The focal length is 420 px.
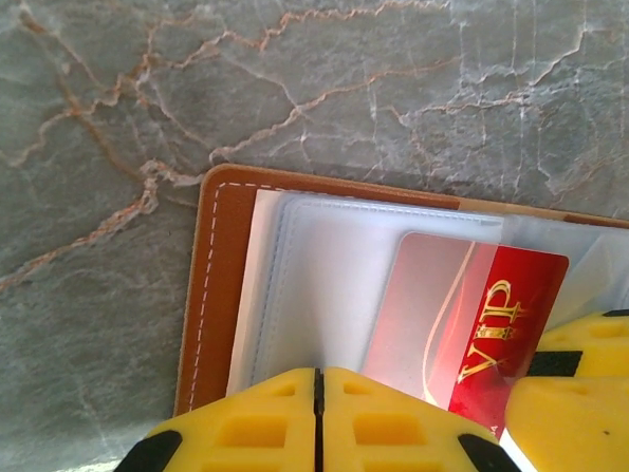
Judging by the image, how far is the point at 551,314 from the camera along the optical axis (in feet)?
0.408

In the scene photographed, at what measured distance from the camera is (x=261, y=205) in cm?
8.0

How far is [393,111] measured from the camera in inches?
3.50

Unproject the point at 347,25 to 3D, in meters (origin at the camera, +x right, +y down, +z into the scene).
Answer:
(0.006, -0.040, 0.079)

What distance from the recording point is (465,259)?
0.098 m

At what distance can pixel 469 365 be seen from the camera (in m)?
0.108

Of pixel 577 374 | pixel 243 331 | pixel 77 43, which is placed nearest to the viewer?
pixel 77 43

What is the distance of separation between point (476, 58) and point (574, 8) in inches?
1.19

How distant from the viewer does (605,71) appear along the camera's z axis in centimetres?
10.9

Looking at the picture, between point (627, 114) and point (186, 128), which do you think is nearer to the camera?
point (186, 128)

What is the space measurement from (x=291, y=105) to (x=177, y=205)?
29 millimetres

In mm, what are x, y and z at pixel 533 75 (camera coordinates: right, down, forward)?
(53, -39, 100)

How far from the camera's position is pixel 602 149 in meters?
0.118

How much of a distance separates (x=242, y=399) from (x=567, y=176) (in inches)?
4.13

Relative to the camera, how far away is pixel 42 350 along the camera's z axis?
0.077 metres

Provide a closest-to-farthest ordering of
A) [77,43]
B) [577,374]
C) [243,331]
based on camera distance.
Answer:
[77,43]
[243,331]
[577,374]

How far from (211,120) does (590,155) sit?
0.106m

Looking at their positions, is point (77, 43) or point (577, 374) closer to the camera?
point (77, 43)

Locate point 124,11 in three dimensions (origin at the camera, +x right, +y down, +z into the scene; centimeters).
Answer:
(-3.0, -3.6, 6.5)

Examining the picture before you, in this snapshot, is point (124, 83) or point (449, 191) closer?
point (124, 83)

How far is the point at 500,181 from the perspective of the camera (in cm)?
10.7

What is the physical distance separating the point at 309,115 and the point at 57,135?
4.4cm

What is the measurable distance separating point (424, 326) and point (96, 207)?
2.96 inches
